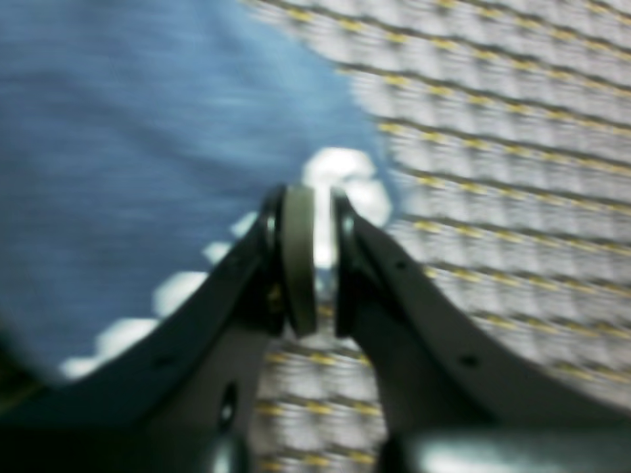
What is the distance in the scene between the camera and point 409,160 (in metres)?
0.20

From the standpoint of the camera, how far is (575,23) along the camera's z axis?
0.23 m

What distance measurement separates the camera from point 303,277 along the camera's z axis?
9.9cm

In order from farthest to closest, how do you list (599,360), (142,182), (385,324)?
(599,360), (142,182), (385,324)

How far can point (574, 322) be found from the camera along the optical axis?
22.9cm

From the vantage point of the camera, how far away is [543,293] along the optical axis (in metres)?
0.22

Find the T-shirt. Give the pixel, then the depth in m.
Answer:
(95,163), 0.150 m

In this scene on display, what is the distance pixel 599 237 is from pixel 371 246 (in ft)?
0.74

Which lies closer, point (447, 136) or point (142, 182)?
point (142, 182)

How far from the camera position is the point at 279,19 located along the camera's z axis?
18.8cm

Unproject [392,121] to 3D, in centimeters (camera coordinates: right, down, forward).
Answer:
(4.3, -6.5, 20.2)

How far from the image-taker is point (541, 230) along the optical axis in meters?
0.22

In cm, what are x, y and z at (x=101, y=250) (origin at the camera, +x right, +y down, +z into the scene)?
(-9.2, 0.6, 15.7)

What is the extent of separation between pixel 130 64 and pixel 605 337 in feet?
1.02

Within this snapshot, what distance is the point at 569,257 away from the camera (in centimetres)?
22.9

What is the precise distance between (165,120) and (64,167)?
0.04 m

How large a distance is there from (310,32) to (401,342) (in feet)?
0.59

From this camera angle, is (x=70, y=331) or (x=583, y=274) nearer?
(x=70, y=331)
